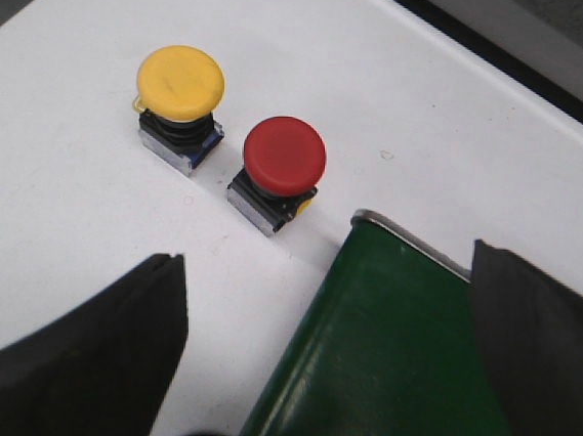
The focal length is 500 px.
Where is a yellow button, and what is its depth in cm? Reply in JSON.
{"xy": [180, 83], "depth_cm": 22.8}
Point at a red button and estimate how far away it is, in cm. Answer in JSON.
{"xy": [283, 148], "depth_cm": 22.7}
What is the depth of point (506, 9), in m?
0.341
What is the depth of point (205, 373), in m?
0.250
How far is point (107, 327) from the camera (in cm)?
8.0
